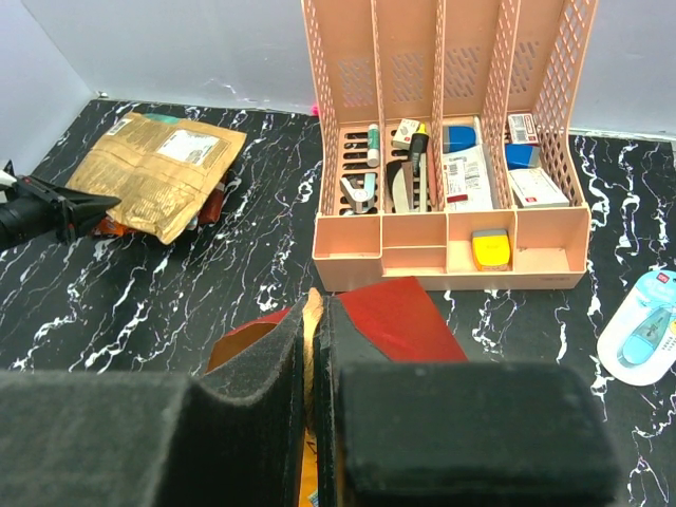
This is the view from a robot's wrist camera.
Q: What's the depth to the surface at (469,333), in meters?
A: Approx. 0.512 m
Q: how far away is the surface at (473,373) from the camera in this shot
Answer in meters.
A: Approx. 0.034 m
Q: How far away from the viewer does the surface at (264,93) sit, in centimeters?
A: Approx. 78.6 cm
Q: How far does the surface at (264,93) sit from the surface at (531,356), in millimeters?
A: Approx. 639 mm
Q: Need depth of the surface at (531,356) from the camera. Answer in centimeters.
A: Approx. 48.7 cm
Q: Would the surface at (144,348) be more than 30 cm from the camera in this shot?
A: Yes
